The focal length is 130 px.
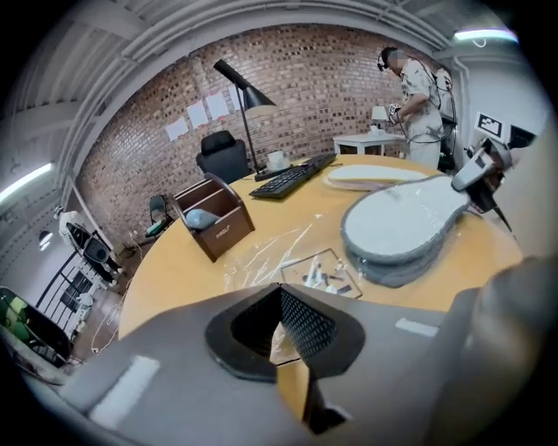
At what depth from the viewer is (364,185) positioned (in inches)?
10.31

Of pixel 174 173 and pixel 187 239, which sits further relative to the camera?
pixel 174 173

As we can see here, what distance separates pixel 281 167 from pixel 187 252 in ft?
1.623

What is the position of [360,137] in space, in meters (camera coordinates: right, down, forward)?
(0.963, -0.983, 1.228)

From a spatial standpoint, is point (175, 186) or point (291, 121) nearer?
point (291, 121)

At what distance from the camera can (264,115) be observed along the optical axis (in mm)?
1286

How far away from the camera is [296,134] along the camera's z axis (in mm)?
1436

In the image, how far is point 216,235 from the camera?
210mm

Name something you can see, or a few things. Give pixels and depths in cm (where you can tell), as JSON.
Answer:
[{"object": "printed card", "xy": [323, 274]}, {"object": "plastic bag", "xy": [279, 253], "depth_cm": 19.3}]

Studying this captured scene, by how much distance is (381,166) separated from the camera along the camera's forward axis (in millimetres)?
288

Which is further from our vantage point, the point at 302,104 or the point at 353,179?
the point at 302,104

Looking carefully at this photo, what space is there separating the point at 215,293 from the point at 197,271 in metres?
0.072

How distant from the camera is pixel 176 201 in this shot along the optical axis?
7.97 inches

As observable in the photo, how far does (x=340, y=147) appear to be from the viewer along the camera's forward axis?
4.884 feet

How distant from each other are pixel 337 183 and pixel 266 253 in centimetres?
23.7

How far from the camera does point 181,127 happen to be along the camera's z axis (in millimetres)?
1220

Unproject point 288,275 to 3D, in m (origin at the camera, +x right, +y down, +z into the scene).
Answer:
(0.013, 0.069, 0.159)

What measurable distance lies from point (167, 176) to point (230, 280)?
85.38 inches
